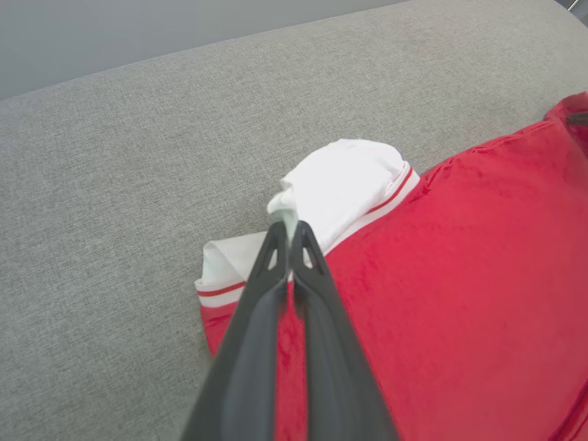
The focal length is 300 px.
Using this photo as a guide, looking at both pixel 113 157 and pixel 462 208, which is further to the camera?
pixel 462 208

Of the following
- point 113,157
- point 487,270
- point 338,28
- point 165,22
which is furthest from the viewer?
point 165,22

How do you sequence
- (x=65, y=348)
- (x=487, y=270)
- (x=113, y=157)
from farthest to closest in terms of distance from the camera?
(x=487, y=270) → (x=113, y=157) → (x=65, y=348)

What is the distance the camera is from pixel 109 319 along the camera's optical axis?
0.163m

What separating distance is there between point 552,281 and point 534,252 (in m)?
0.025

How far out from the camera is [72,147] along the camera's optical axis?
19.8cm

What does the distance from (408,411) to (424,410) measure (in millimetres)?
10

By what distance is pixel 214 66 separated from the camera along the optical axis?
254 millimetres

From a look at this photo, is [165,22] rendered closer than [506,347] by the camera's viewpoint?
No

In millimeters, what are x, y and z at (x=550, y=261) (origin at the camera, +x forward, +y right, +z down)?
(239, 202, 33)

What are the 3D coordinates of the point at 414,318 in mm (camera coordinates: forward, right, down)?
(197, 77, 63)

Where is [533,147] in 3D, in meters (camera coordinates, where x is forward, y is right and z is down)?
(0.267, 0.213, -0.065)

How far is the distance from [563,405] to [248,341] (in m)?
0.261

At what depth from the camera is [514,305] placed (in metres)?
0.218

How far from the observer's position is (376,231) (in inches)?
8.30

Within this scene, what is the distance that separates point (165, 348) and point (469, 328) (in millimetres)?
192

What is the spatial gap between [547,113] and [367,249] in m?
0.267

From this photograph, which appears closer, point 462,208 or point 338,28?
point 462,208

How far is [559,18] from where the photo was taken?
1.373ft

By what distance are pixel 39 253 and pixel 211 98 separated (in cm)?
16.2

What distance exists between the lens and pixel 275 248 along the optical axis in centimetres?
9.4

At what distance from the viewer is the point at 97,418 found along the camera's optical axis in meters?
0.148

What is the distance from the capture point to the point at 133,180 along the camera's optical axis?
194 mm
